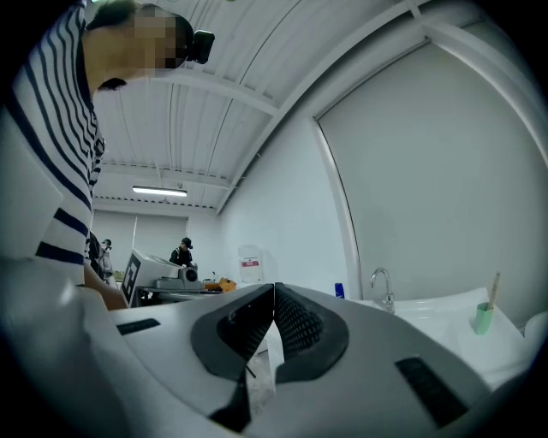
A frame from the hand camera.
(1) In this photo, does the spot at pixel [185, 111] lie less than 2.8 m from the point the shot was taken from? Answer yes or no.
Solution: yes
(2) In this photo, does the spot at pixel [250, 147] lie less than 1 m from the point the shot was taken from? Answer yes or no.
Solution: no
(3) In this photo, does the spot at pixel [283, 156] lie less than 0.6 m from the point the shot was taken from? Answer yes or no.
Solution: no
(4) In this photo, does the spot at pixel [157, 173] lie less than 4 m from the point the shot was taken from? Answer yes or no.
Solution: yes
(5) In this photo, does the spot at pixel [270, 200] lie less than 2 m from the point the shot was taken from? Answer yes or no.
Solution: yes
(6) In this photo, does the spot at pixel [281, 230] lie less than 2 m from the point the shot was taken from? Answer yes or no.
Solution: yes
